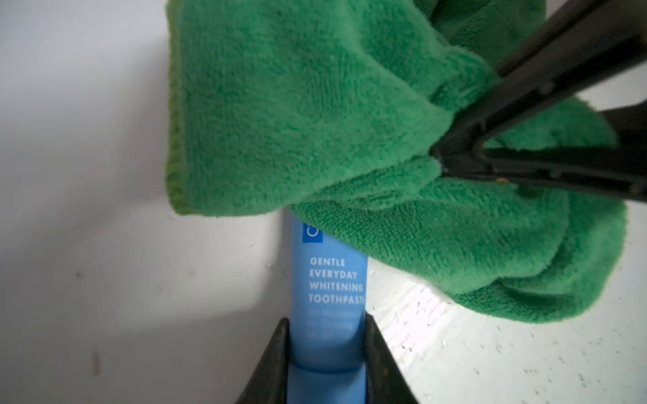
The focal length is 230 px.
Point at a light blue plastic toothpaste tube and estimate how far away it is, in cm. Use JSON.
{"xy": [327, 371], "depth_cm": 7.6}
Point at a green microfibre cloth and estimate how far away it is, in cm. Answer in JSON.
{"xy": [317, 93], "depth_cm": 6.1}
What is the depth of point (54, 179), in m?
0.094
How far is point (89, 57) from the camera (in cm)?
10.6
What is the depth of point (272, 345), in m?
0.077
